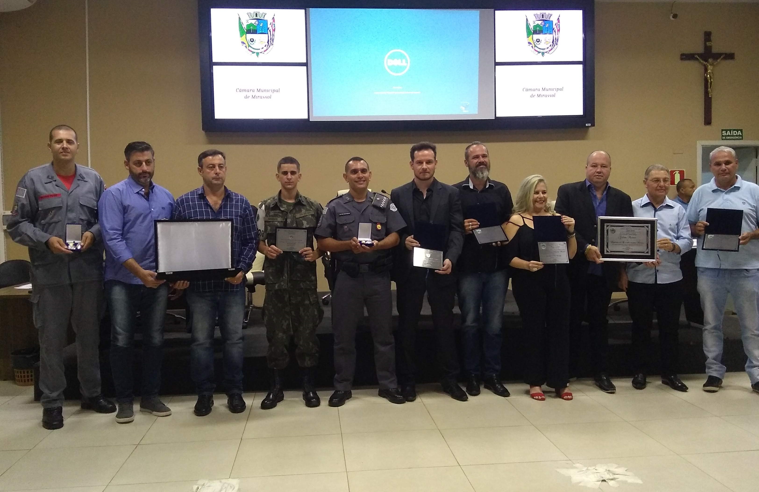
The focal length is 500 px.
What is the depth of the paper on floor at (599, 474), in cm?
226.6
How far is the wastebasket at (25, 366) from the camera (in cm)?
379.3
